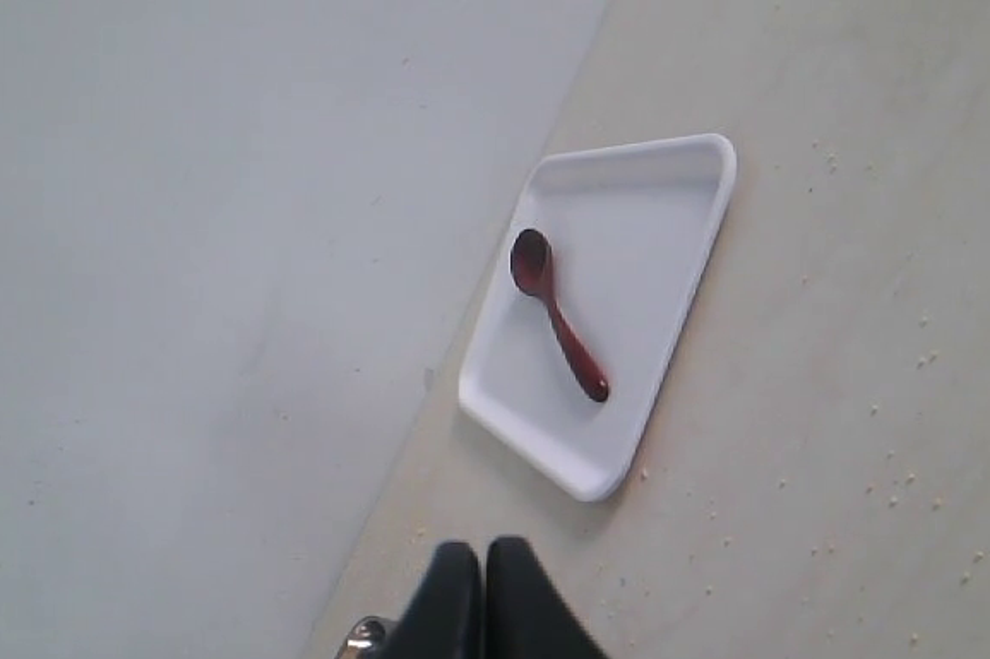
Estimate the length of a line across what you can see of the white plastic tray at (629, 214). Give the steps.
True size ≈ 20.0 cm
Opposite edges: (527, 460), (645, 142)
Size in pixels = √((645 - 527)² + (460 - 142)²) = 339 px
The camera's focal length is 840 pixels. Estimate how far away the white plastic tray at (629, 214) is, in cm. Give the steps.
Distance from the camera = focal length × true size / size in pixels = 840 × 20.0 / 339 = 49.6 cm
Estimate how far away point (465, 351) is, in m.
0.681
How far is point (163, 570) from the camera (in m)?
0.762
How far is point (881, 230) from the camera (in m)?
0.323
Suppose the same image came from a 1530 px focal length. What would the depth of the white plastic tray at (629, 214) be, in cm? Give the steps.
Distance from the camera = focal length × true size / size in pixels = 1530 × 20.0 / 339 = 90.3 cm
